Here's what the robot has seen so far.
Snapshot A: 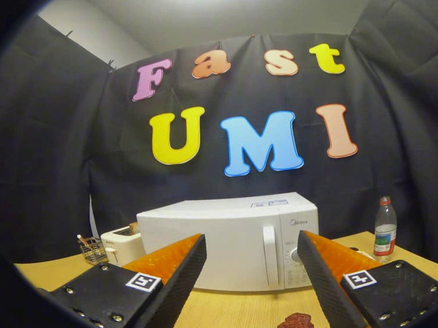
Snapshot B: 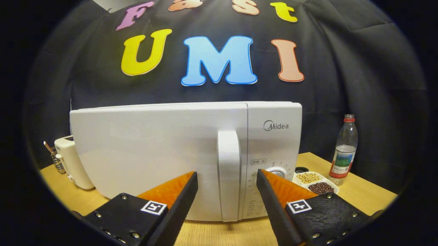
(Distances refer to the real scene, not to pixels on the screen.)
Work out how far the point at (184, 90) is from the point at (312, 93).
Roughly 642 mm
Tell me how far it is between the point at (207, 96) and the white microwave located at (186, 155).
Roughly 467 mm
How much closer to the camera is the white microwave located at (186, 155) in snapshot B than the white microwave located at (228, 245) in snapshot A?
192 mm
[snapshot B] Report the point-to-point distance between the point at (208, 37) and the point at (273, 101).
Roughly 477 mm
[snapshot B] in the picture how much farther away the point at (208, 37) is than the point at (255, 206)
Roughly 397 mm
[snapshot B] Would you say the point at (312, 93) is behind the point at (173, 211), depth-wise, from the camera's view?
Yes
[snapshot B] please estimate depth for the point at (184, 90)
Roughly 575 mm
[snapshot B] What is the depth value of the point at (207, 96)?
Roughly 579 mm
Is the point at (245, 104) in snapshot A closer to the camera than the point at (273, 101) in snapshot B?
No
